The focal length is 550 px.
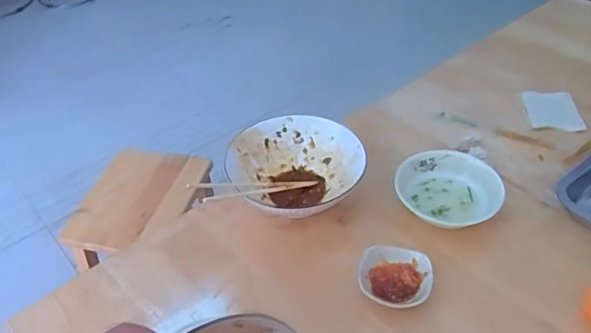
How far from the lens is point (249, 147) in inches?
33.08

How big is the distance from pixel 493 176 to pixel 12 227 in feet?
5.35

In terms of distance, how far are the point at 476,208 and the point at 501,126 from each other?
25.5 cm

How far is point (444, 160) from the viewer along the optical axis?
84.1 cm

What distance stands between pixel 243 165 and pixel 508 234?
0.39 meters

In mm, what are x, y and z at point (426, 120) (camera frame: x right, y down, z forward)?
(231, -82, 970)

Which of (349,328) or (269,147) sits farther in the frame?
(269,147)

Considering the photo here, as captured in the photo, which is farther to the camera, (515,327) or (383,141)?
(383,141)

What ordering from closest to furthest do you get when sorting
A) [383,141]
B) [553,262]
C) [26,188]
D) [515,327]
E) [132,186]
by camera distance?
[515,327]
[553,262]
[383,141]
[132,186]
[26,188]

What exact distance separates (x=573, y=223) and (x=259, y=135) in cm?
48.1

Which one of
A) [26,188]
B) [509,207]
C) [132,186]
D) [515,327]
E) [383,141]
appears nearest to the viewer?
[515,327]

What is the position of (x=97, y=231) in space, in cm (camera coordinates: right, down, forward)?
(-44.9, 14.8, 124.4)

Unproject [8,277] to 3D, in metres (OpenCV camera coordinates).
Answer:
(-0.881, 0.341, 1.683)

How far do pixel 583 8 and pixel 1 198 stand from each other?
6.329 ft

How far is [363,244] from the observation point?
75.7 centimetres

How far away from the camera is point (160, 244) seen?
0.79m

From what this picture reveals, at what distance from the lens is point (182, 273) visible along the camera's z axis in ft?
2.48

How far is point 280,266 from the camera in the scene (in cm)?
73.7

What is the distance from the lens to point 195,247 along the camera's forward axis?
78.3 centimetres

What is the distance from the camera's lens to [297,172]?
2.805 feet

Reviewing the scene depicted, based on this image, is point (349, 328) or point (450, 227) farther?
point (450, 227)

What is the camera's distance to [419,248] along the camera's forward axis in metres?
0.73

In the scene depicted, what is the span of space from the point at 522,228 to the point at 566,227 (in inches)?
2.75
